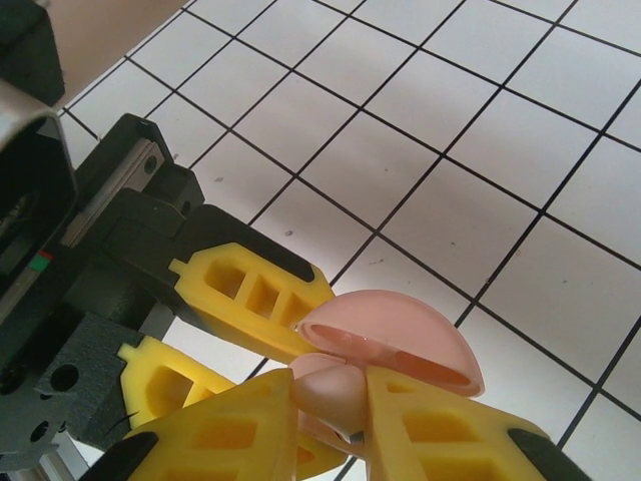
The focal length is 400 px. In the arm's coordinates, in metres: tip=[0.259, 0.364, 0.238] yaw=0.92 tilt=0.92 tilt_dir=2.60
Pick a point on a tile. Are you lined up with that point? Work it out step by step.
Tile: at (568, 295)
Where the gripper would land if lowered vertically: (329, 390)
Gap right in the image ≈ 0.159 m
Gap up in the image ≈ 0.087 m
Image right, in the arm's axes = (cos(yaw), sin(yaw)) = (cos(0.92), sin(0.92)) = (0.606, 0.796)
Image up, in the arm's axes = (-sin(yaw), cos(yaw)) = (-0.796, 0.606)
Move = gap right × image right + gap up × image up = 0.159 × (0.606, 0.796) + 0.087 × (-0.796, 0.606) = (0.027, 0.179) m
New position = tip + move = (0.259, 0.364) + (0.027, 0.179) = (0.286, 0.543) m
Length of the move = √(0.027² + 0.179²) = 0.181 m
Lined up (within 0.02 m)? 0.181 ≥ 0.02, so no
